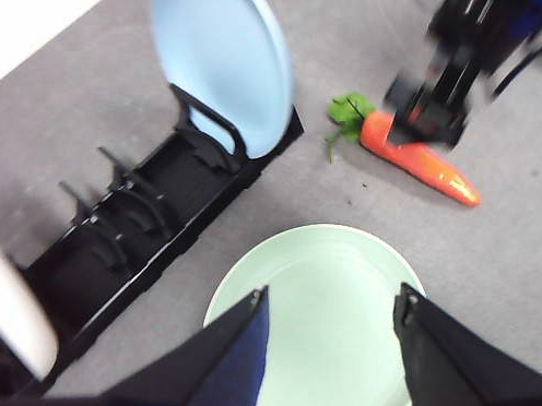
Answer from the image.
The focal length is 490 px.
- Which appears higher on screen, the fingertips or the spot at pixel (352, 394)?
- The fingertips.
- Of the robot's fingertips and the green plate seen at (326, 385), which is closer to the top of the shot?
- The robot's fingertips.
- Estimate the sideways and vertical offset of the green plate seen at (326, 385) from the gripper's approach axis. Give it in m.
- Left: 0.006m / down: 0.221m.
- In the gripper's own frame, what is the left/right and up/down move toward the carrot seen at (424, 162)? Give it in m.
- Right: 0.088m / down: 0.061m.
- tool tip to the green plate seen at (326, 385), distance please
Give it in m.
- About 0.314m.
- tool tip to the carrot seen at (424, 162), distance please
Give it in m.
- About 0.364m.
